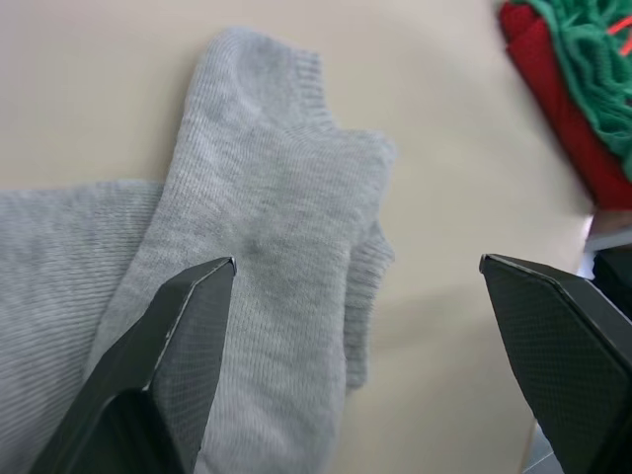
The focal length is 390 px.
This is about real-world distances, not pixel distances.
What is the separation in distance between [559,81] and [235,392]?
28.3 cm

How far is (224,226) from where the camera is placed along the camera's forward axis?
0.351 feet

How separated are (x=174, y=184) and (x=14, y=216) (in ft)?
0.12

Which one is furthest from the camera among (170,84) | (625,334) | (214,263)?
(170,84)

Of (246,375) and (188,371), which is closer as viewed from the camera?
(188,371)

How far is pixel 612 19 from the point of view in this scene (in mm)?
295

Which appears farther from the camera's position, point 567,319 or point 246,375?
point 246,375

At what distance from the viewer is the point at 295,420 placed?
98 mm

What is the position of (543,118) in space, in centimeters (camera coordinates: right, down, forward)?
(15.7, -8.1, 26.3)

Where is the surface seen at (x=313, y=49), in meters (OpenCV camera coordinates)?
(-0.001, -0.078, 0.161)

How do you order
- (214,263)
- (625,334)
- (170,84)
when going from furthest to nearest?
1. (170,84)
2. (214,263)
3. (625,334)

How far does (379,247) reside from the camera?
124 mm

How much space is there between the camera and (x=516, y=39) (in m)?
0.26

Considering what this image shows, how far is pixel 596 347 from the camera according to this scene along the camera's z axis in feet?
0.20

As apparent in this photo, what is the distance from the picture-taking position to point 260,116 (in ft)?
0.41

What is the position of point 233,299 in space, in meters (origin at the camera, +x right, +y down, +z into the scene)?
(-0.023, 0.017, 0.107)

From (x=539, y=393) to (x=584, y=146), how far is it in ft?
0.80

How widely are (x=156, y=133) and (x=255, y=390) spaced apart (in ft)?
0.26

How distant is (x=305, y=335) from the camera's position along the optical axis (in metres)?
0.10

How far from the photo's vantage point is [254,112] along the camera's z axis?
0.406 feet

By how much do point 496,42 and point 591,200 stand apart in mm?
127

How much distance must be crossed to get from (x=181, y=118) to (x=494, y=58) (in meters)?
0.22

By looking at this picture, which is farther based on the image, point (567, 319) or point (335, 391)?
point (335, 391)
